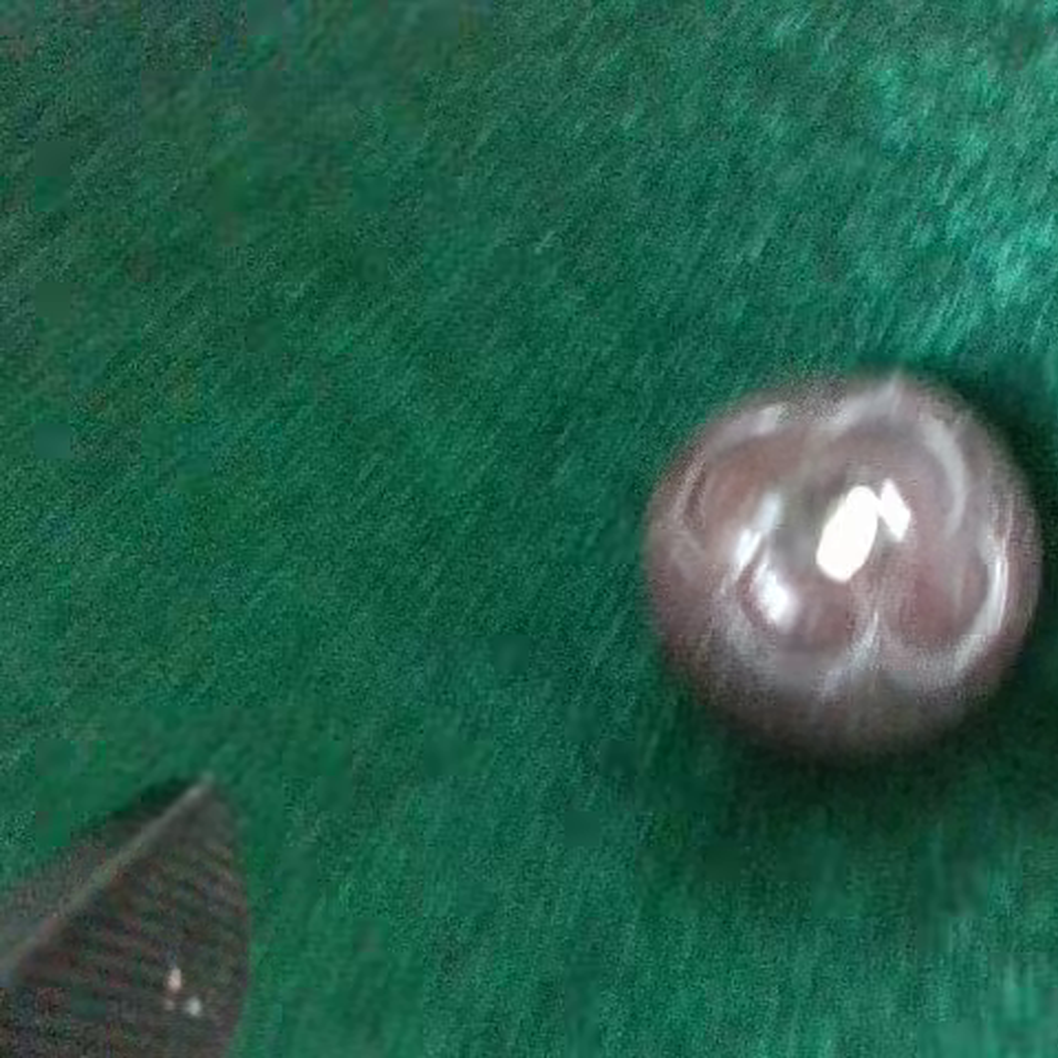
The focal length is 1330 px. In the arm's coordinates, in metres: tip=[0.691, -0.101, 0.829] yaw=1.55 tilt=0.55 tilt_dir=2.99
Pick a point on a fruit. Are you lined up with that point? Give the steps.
Fruit: pixel (843, 558)
Going straight down, the gripper lands at: (686, 801)
Offset right in the image ≈ 0.018 m
Offset up in the image ≈ 0.034 m
Image right, in the arm's axes = (cos(yaw), sin(yaw)) = (cos(1.55), sin(1.55)) = (0.021, 1.000)
Image up, in the arm's axes = (-sin(yaw), cos(yaw)) = (-1.000, 0.021)
Move = offset right × image right + offset up × image up = 0.018 × (0.021, 1.000) + 0.034 × (-1.000, 0.021) = (-0.034, 0.019) m
New position = tip + move = (0.691, -0.101) + (-0.034, 0.019) = (0.657, -0.082) m
Distance to move = √((-0.034)² + 0.019²) = 0.039 m
Lined up (within 0.02 m)? 0.039 ≥ 0.02, so no
